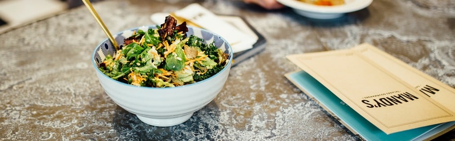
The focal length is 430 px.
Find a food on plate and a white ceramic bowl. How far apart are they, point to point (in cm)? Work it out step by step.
Food on plate: at (164, 58), depth ≈ 53.4 cm
White ceramic bowl: at (162, 97), depth ≈ 48.9 cm
Offset in the image plane ≈ 4.7 cm
Depth offset = 53.4 − 48.9 = 4.5 cm
Straight-line distance = √(offset in the image plane² + depth offset²) = √(4.7² + 4.5²) = 6.5 cm
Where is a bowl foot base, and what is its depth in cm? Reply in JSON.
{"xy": [165, 120], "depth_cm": 55.9}
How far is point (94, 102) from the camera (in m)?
0.619
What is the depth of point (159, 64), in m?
0.527
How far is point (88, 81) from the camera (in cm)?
67.0
